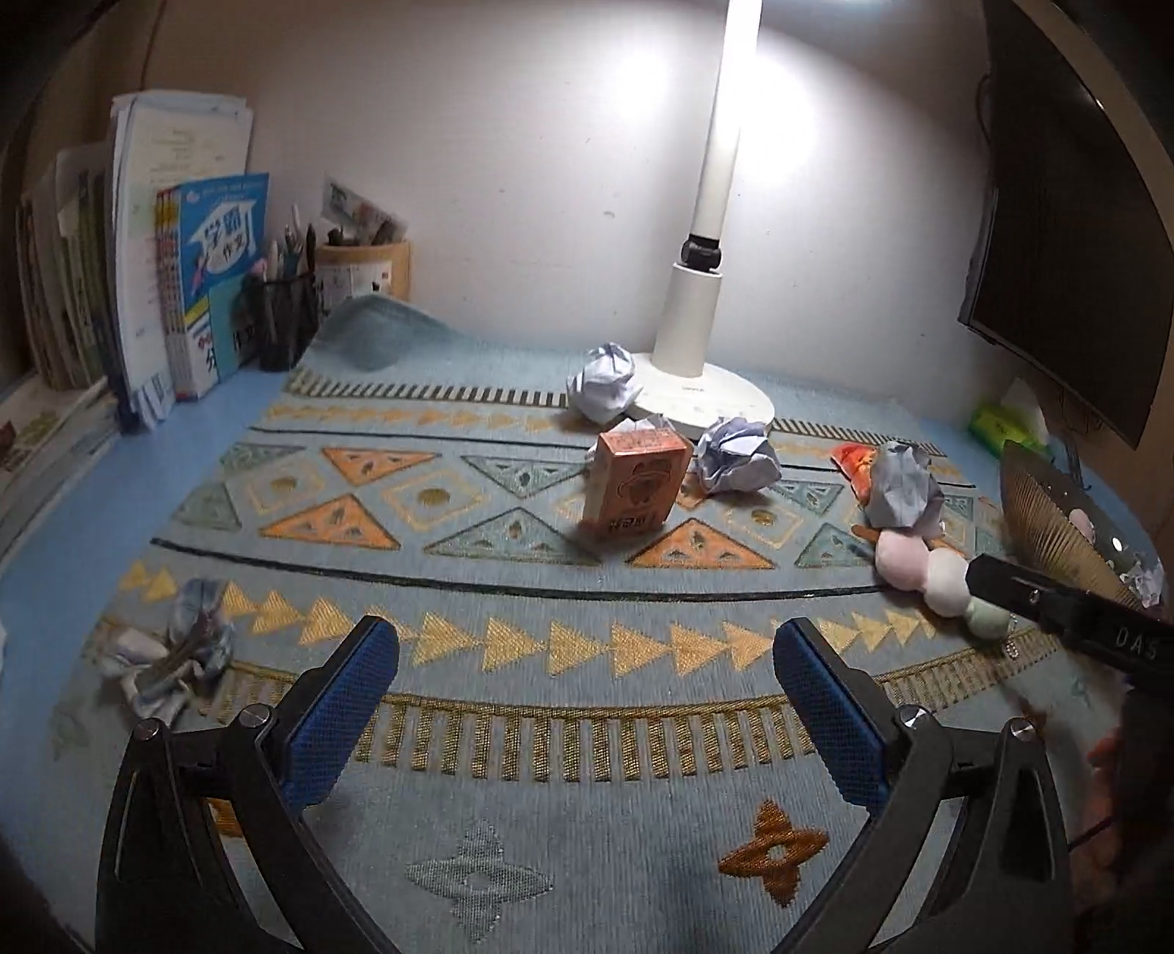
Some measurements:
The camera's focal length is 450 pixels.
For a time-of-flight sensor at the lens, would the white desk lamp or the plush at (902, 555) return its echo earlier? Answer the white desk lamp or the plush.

the plush

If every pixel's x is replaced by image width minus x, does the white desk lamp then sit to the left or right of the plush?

right

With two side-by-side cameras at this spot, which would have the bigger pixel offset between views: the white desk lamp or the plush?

the plush

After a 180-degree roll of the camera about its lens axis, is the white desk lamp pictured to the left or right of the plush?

right

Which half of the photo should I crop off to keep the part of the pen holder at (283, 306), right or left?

right

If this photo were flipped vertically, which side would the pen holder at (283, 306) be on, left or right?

left

